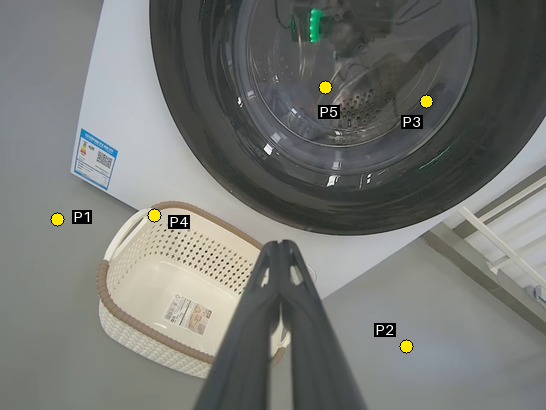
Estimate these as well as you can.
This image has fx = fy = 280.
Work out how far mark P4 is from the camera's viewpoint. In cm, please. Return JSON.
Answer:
{"result_cm": 45.6}
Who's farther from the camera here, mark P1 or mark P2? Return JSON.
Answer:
{"result": "mark P2"}
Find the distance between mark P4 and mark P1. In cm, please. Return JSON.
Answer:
{"result_cm": 18.3}
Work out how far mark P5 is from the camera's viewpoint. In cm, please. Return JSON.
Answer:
{"result_cm": 36.9}
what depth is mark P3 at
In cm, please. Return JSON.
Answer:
{"result_cm": 33.8}
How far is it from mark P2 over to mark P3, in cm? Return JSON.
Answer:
{"result_cm": 71.2}
